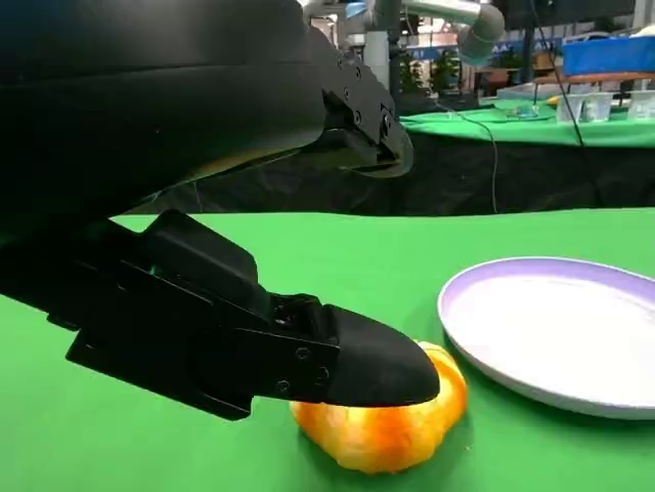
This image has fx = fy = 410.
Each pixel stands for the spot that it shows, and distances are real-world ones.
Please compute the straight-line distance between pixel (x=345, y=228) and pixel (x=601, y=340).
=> Measured point to point, pixel (x=345, y=228) and pixel (x=601, y=340) are 0.372 m apart.
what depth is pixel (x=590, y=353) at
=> Measured from the camera, pixel (x=590, y=353) is 0.291 m away.
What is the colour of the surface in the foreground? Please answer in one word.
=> Green
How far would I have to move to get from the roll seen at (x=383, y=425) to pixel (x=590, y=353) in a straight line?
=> The vector from the roll seen at (x=383, y=425) to pixel (x=590, y=353) has a length of 0.184 m.
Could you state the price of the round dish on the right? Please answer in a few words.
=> That cannot be determined from the photo.
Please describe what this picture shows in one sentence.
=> A black robotic gripper is positioned at a golden-orange, bread-like item on a green surface, with a pale plate with a purple rim to the right and other equipment in the background.
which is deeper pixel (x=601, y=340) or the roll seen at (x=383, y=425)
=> Comparing how far pixel (x=601, y=340) and the roll seen at (x=383, y=425) are from the camera, the farther is pixel (x=601, y=340).
